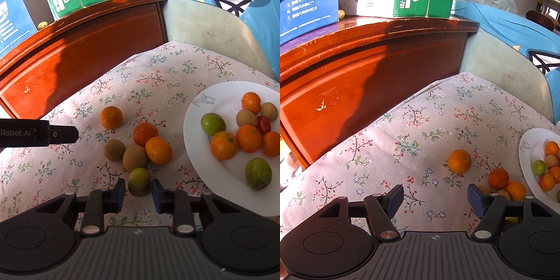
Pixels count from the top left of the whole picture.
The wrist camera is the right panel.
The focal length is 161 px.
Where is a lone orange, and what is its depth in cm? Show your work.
Position in the image: (460, 161)
Edge pixels: (460, 149), (460, 174)
Apparent span = 174 - 149 = 25 px
Actual span ≈ 3.6 cm
Depth = focal length · actual span / apparent span = 161 · 3.6 / 25 = 23.2 cm
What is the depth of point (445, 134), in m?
0.28
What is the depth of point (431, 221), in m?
0.19
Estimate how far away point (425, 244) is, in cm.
5.2
